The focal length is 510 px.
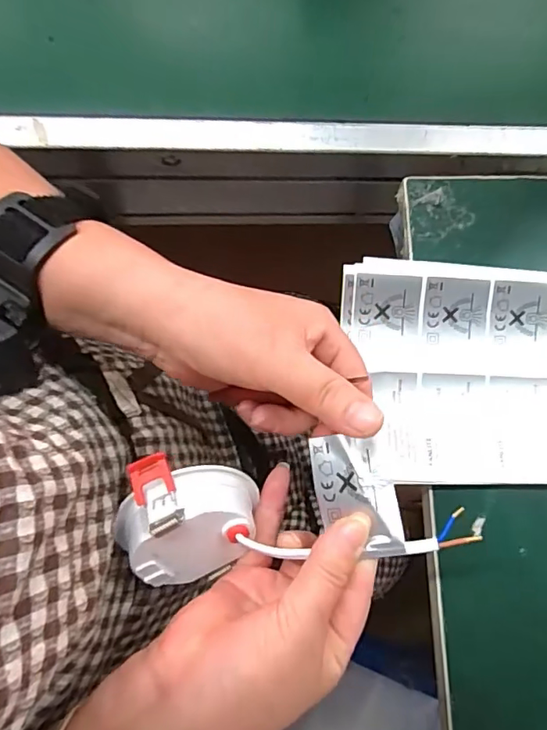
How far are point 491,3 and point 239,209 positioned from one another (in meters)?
0.314

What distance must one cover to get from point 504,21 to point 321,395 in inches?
18.70

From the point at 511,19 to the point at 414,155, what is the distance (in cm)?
25.0

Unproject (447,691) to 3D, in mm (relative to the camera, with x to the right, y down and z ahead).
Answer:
(99, 181, 279)

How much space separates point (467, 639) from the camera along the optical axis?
282mm

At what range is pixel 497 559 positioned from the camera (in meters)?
0.287

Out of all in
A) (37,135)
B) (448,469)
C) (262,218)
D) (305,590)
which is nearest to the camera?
(305,590)

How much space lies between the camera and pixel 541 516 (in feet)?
0.948

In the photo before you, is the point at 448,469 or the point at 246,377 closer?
the point at 246,377

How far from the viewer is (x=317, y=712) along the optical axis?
906 mm

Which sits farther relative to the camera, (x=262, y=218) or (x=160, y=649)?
(x=262, y=218)

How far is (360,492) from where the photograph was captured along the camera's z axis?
241 millimetres

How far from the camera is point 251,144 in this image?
357 mm

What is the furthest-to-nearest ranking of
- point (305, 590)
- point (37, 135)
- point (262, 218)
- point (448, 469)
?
point (262, 218)
point (37, 135)
point (448, 469)
point (305, 590)

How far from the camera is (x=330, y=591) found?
0.738 ft

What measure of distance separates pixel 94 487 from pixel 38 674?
0.071 meters

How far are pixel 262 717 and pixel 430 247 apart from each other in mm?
261

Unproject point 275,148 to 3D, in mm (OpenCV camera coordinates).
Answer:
(5, -152, 356)

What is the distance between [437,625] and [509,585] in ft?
0.156

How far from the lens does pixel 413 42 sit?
0.510 meters

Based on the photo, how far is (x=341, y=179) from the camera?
1.297ft

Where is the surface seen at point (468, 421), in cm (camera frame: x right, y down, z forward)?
(12.0, 3.4, 29.5)

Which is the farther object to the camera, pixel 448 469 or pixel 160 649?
pixel 448 469
